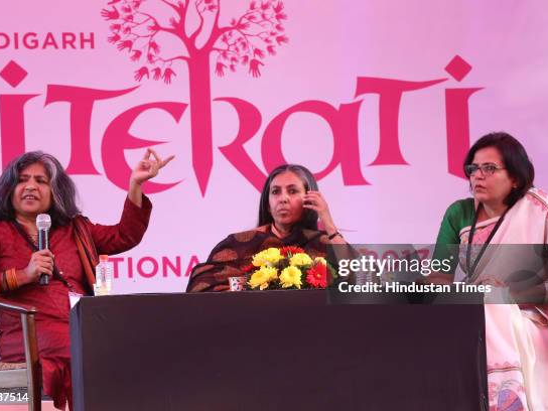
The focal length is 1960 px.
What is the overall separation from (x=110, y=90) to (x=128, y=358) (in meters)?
5.00

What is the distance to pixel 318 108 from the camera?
1130 centimetres

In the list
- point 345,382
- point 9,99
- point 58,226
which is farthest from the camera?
point 9,99

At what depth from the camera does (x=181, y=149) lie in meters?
11.2

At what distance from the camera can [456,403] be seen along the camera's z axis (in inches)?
251

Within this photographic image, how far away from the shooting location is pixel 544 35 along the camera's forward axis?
11526mm

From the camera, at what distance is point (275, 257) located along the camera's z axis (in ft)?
25.2

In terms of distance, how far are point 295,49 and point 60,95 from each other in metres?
1.37

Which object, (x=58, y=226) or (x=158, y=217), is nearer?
(x=58, y=226)

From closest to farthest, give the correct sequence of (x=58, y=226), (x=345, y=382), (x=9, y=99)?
(x=345, y=382), (x=58, y=226), (x=9, y=99)

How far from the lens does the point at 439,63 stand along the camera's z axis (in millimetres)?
11423

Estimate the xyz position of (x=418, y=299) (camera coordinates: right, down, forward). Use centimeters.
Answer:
(48, 31, 649)

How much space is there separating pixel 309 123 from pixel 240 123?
1.31 ft

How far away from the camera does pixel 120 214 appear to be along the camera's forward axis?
439 inches

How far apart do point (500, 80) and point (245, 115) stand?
4.95 feet

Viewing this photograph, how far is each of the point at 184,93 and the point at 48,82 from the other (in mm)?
775

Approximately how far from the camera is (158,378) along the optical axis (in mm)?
6367

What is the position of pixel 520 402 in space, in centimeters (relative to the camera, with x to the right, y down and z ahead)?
(88, 70, 699)

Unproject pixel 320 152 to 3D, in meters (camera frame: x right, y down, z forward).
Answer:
(0.27, -0.30, 11.31)

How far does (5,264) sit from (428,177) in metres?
3.25

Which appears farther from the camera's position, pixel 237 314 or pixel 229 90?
pixel 229 90

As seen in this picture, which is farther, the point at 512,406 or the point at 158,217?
the point at 158,217

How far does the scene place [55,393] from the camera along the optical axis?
8.18 meters
